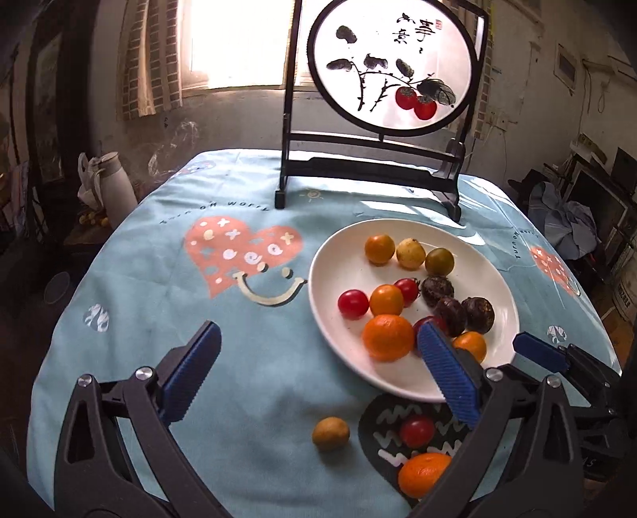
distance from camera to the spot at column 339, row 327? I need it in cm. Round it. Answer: ~23 cm.
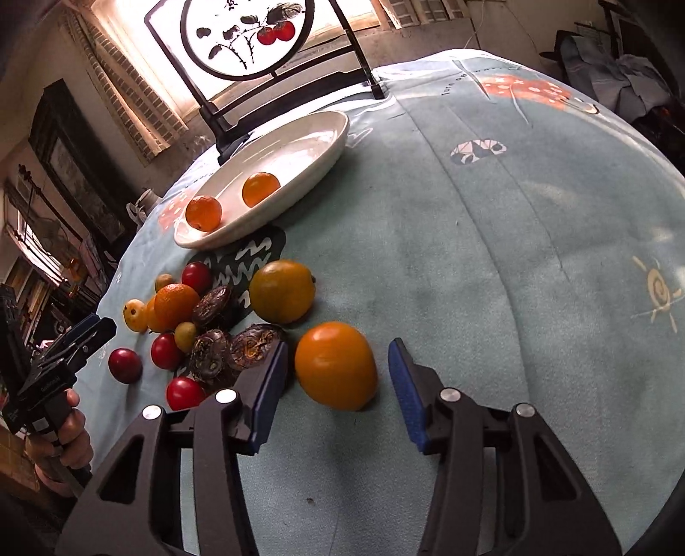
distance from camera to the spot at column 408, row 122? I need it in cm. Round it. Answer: ~25 cm.
